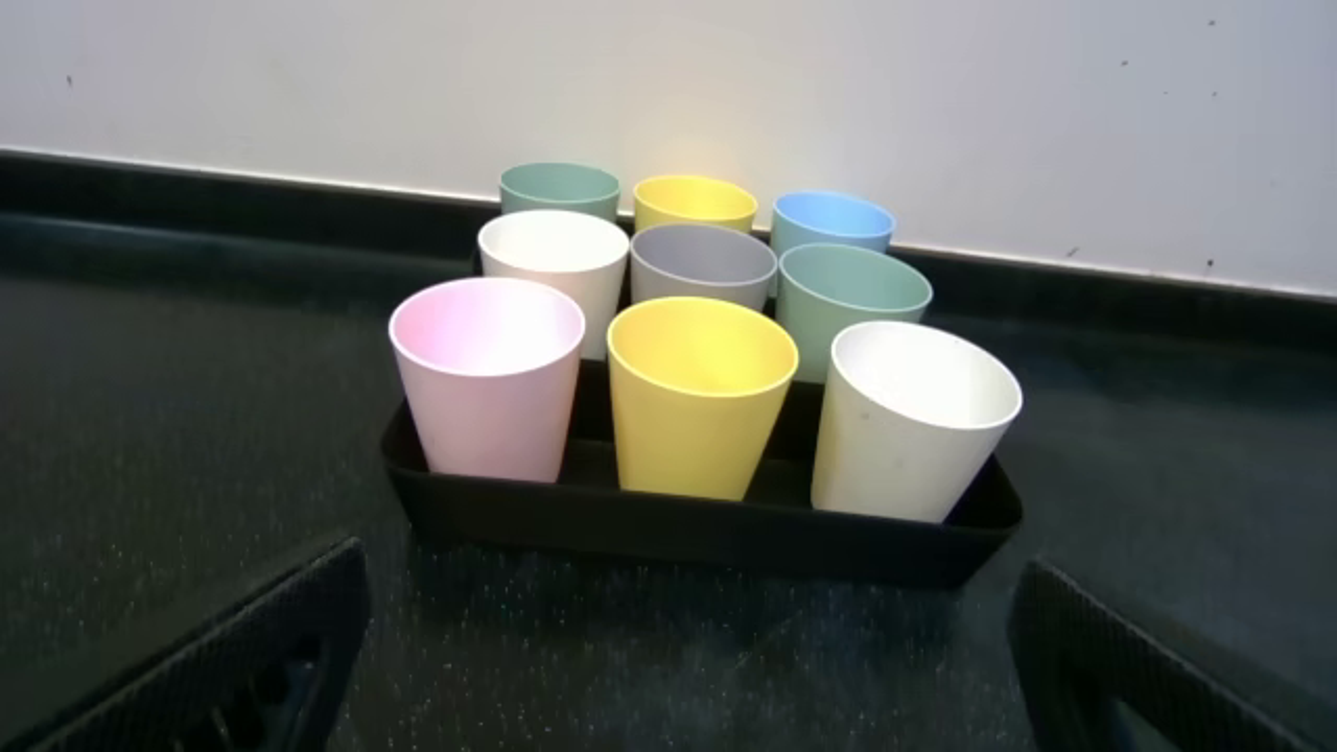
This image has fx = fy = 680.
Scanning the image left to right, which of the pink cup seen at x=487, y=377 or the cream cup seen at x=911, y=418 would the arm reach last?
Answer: the cream cup
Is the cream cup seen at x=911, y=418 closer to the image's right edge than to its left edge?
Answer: yes
